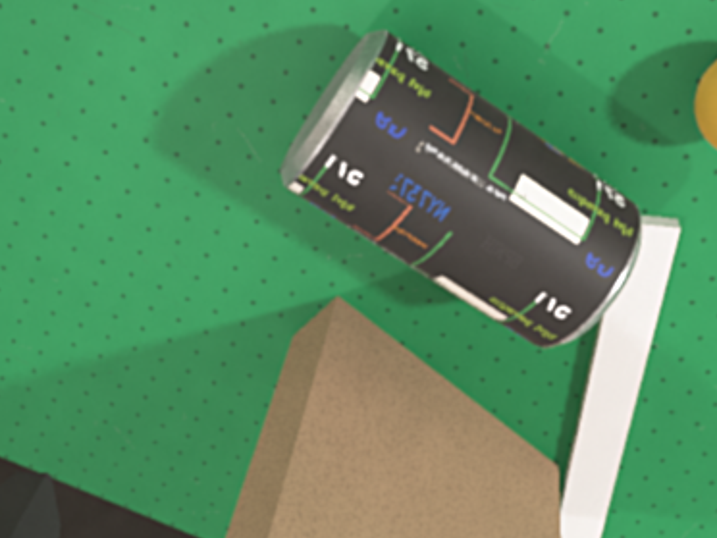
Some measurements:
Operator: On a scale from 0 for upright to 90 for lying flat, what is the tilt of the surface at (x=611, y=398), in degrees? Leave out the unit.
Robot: 90
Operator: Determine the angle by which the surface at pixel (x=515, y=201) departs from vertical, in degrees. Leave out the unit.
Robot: 51
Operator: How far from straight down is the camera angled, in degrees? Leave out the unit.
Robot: 35
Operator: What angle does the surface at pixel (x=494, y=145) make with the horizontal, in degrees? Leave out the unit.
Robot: 63
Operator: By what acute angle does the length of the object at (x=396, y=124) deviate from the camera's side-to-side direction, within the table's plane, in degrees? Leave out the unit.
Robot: 33
